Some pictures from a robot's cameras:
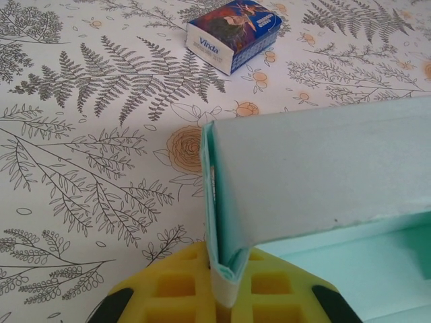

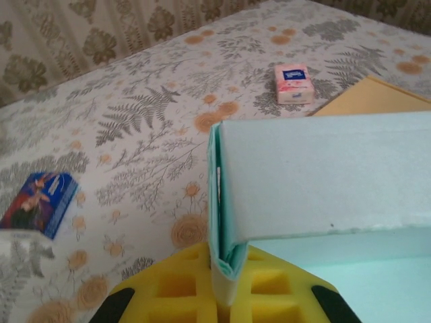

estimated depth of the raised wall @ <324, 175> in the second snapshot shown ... 6 cm
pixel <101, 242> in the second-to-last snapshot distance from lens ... 14 cm
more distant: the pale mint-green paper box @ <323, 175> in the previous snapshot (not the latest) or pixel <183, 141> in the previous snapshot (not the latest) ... pixel <183, 141> in the previous snapshot (not the latest)
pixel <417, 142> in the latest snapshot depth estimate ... 7 cm
